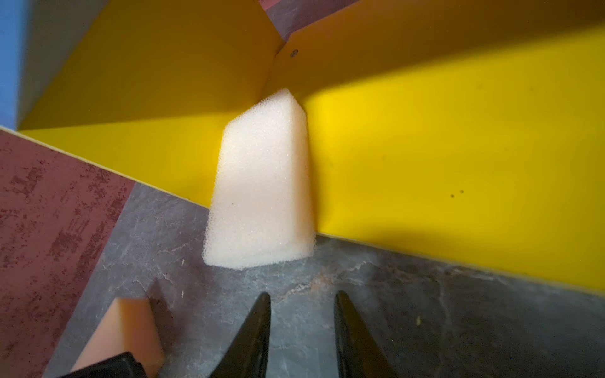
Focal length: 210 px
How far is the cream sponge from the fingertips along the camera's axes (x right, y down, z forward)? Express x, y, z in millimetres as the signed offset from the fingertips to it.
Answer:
(-22, -50, 40)
